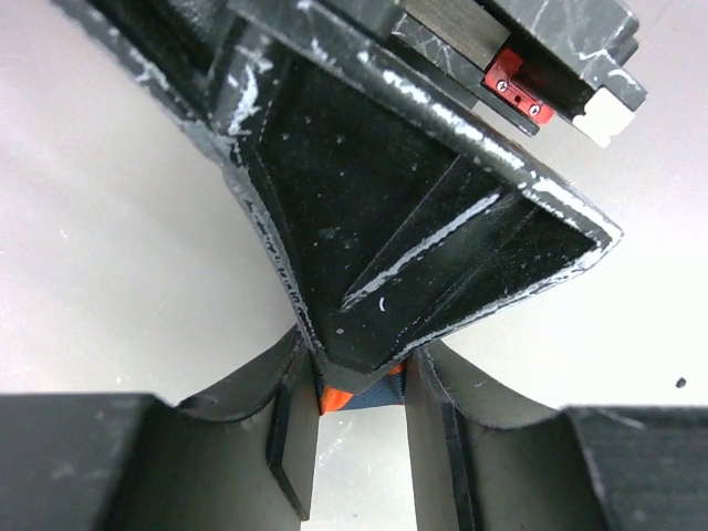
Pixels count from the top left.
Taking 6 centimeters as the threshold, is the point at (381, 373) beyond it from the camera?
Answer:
Yes
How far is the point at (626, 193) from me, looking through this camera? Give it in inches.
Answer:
6.6 inches
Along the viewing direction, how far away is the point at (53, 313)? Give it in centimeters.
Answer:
17.3 centimeters
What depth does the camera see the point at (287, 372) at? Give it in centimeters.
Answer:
9.3 centimeters
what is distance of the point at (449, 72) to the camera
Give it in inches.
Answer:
2.8 inches
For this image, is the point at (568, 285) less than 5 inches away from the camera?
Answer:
No
